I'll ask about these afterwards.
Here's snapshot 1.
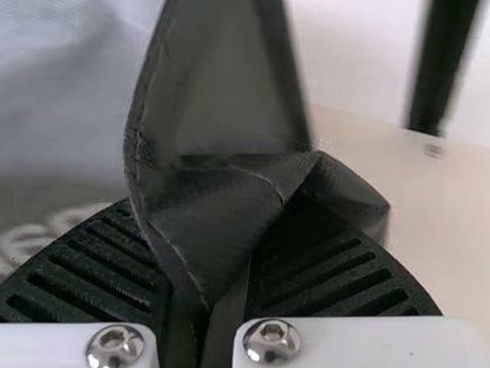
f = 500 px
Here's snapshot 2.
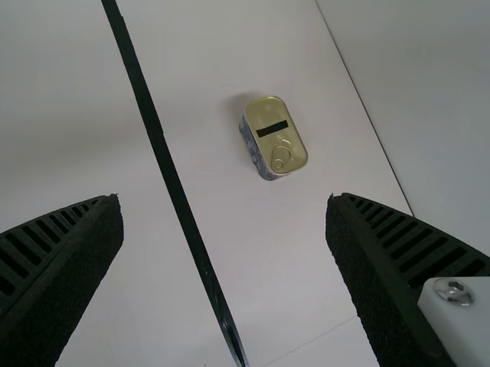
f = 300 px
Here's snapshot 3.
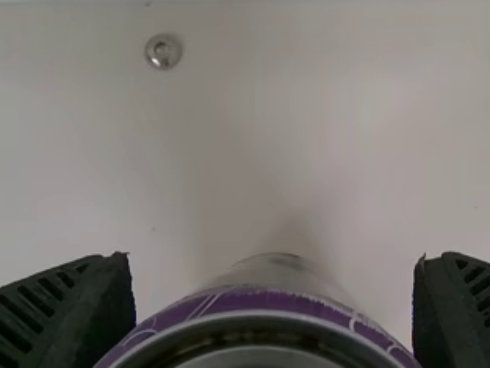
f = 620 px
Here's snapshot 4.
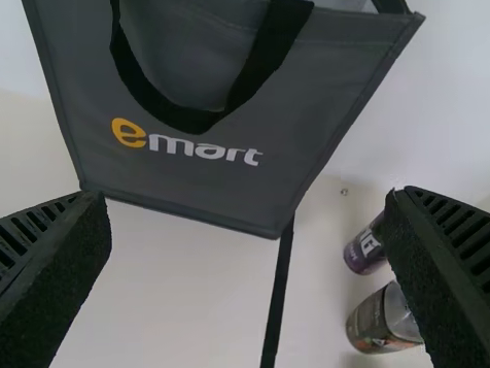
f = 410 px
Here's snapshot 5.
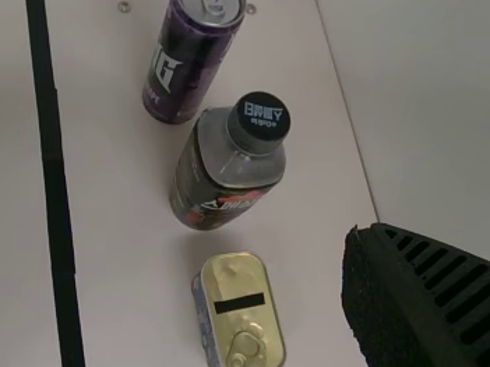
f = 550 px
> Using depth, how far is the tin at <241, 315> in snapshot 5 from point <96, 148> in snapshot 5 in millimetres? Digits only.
202
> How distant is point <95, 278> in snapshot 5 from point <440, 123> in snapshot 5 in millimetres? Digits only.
322
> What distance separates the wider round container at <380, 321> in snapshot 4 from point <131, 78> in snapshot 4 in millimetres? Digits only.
368
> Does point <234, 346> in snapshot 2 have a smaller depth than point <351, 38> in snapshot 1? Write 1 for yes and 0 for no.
1
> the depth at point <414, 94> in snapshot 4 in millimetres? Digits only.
494
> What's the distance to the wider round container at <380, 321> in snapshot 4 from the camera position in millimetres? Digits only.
456
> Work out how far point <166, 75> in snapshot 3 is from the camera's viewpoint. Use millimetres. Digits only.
247
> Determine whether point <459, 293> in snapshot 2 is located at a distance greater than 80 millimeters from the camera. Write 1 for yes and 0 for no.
0
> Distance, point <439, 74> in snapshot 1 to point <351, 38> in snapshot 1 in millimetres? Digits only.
84
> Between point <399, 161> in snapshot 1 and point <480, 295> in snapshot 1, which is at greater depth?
point <399, 161> in snapshot 1
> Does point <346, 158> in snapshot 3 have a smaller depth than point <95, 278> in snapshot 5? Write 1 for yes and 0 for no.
1
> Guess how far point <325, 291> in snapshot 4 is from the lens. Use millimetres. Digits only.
575
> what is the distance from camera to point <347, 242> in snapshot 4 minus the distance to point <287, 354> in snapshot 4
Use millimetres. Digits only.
98
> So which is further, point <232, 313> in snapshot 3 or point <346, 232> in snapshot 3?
point <346, 232> in snapshot 3
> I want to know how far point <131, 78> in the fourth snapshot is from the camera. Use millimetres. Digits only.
323
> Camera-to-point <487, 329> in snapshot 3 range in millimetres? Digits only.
88
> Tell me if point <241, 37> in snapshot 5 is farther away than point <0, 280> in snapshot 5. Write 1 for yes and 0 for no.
1
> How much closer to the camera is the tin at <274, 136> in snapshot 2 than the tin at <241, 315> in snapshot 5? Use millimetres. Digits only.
65
